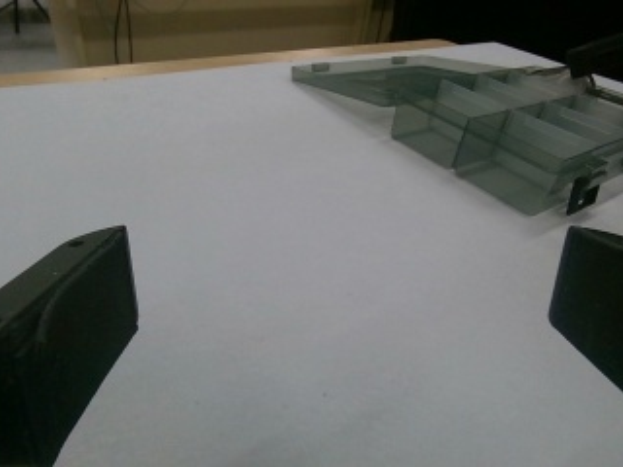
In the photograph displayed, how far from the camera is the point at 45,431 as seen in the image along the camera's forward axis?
0.062 m

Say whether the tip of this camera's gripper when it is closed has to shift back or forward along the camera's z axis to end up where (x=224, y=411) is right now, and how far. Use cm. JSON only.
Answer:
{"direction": "forward", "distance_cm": 3.1}

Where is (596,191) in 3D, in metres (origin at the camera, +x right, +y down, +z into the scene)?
(0.184, -0.027, 0.277)

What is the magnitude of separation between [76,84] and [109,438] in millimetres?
321

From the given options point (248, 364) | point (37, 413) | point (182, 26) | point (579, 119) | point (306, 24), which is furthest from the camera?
point (306, 24)

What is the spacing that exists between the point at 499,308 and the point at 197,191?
0.172 meters

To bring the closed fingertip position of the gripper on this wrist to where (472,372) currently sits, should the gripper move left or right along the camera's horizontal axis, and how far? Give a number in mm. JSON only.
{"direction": "right", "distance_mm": 57}

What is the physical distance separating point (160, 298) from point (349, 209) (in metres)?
0.120

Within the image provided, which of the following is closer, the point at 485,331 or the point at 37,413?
the point at 37,413

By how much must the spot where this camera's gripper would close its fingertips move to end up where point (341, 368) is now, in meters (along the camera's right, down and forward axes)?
(0.005, 0.050, 0.050)

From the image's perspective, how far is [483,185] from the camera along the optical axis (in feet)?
0.933

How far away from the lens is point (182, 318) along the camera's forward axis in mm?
171

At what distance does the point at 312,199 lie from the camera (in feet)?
0.835

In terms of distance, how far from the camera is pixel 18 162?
0.247 m

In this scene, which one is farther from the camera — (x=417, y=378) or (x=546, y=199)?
(x=546, y=199)

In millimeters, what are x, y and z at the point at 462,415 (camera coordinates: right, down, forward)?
(54, 65, 153)

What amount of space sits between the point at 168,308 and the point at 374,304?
9.0 cm

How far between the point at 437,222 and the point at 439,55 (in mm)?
420

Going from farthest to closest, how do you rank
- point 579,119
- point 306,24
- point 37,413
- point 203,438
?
point 306,24, point 579,119, point 203,438, point 37,413

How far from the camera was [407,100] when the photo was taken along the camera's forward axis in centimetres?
31.0

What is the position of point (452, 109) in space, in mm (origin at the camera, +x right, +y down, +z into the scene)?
(93, -82, 283)

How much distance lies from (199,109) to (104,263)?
286 mm

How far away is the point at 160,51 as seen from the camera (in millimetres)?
1463

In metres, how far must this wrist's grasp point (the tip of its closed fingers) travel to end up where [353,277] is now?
0.095

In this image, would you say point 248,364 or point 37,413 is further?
point 248,364

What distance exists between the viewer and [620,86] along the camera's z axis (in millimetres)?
545

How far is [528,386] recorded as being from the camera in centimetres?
16.7
